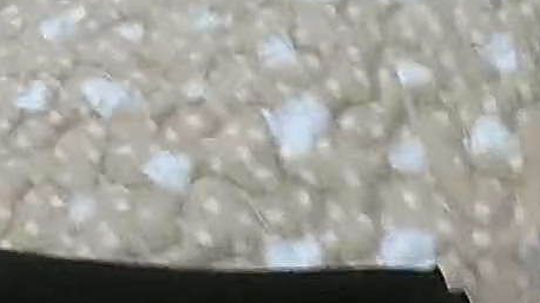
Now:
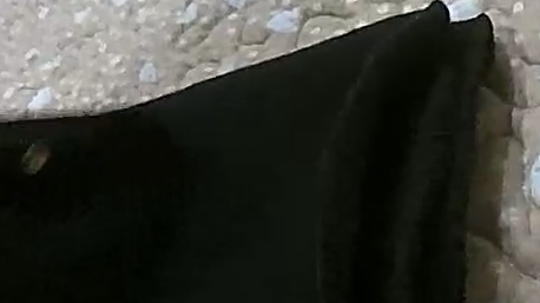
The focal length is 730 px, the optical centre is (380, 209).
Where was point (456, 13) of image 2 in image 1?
[404, 246]
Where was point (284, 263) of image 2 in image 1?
out of view
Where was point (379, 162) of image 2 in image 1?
out of view
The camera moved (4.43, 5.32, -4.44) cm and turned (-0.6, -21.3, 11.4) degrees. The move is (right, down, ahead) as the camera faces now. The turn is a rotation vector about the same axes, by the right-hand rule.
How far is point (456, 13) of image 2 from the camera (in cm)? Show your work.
Same point in image 1: (404, 246)
Lens distortion: too large to triangulate
Depth by eye ~ 19.4 cm
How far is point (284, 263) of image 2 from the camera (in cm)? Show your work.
Same point in image 1: out of view, so can't triangulate
Depth by eye ~ 14.2 cm
